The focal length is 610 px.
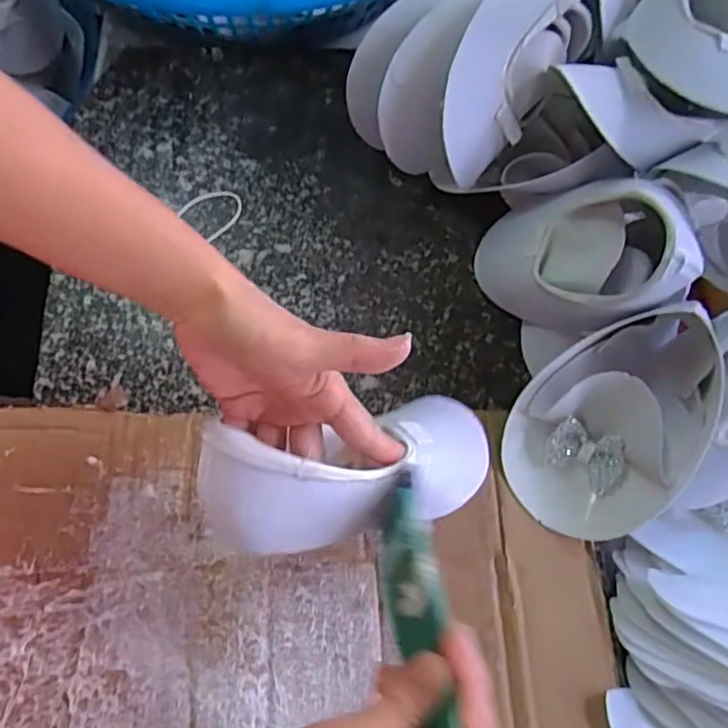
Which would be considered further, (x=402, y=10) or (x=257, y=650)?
(x=402, y=10)

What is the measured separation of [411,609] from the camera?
27.6 centimetres

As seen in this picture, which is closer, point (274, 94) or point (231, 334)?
point (231, 334)

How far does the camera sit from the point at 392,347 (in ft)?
0.889

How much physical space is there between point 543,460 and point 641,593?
101 millimetres

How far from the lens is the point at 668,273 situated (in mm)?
349

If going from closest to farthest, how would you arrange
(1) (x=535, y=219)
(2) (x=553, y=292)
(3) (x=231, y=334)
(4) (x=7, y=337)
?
(3) (x=231, y=334), (2) (x=553, y=292), (1) (x=535, y=219), (4) (x=7, y=337)

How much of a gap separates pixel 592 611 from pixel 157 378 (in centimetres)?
32.6

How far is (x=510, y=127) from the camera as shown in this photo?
1.444ft

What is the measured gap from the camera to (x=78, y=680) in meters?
0.352

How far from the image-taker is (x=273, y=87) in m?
0.530

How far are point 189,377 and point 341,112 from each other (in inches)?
10.60

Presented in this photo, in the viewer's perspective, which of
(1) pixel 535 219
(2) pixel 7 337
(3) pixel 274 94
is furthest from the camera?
(2) pixel 7 337

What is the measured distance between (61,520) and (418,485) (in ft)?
0.771

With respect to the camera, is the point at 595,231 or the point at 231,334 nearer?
the point at 231,334

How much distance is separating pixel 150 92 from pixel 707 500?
53.4 centimetres

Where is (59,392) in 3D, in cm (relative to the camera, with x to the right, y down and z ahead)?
(-21.0, 2.0, 42.1)

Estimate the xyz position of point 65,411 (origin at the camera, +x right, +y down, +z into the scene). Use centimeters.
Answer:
(-20.1, 3.2, 41.1)

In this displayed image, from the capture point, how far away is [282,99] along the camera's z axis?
20.77 inches

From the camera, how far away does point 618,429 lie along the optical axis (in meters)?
0.391

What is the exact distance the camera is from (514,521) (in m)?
0.400

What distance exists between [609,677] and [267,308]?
30.5 cm

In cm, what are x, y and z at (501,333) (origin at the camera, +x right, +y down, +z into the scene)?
(10.4, -2.3, 45.8)
